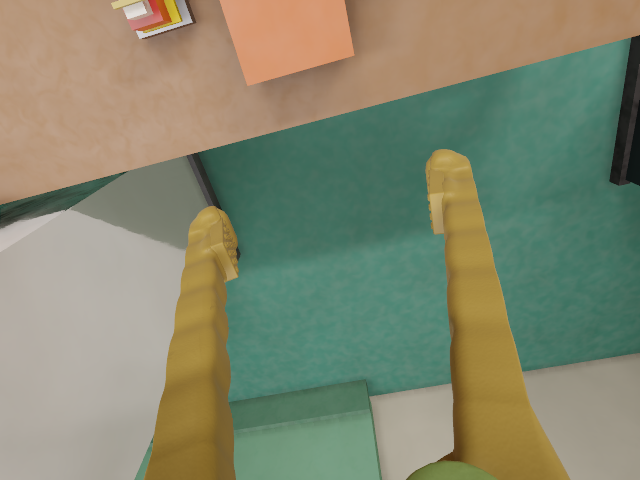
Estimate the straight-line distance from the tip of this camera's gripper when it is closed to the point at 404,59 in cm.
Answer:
43.7

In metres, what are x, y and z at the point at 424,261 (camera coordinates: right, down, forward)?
(0.462, 0.095, 1.531)

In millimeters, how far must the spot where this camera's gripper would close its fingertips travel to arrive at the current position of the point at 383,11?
439

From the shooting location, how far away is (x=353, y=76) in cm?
52.2

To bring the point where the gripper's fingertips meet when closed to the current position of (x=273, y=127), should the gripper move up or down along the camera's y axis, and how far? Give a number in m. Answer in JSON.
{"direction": "up", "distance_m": 0.162}

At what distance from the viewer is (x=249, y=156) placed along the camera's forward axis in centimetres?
130.7

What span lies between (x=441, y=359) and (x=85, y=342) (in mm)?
1652

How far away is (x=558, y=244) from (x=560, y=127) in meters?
0.510

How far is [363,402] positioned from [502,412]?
75.32 inches

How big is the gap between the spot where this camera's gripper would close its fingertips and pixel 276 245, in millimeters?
1336

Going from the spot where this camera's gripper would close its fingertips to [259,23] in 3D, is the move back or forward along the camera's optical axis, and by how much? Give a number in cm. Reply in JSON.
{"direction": "forward", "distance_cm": 25.1}

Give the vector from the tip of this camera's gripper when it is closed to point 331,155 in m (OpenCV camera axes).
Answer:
(0.040, -0.299, 1.132)

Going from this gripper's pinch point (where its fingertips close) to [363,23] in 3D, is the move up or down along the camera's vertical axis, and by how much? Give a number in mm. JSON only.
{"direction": "up", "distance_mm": 287}

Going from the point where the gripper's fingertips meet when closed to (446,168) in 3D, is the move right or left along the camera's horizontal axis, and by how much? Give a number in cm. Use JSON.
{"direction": "right", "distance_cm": 5.0}

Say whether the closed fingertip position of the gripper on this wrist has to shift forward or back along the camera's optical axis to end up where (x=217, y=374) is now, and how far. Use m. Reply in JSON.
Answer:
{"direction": "back", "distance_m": 0.085}

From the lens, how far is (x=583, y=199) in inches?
54.62

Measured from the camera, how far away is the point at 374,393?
77.03 inches

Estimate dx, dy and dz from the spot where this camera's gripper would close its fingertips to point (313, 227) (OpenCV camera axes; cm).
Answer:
(-3.0, -3.3, 127.9)

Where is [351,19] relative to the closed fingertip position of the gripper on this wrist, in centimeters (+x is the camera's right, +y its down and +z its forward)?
(4.1, -29.1, 31.5)

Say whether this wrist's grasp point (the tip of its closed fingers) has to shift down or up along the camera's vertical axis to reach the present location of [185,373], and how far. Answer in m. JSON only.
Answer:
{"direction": "down", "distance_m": 0.051}
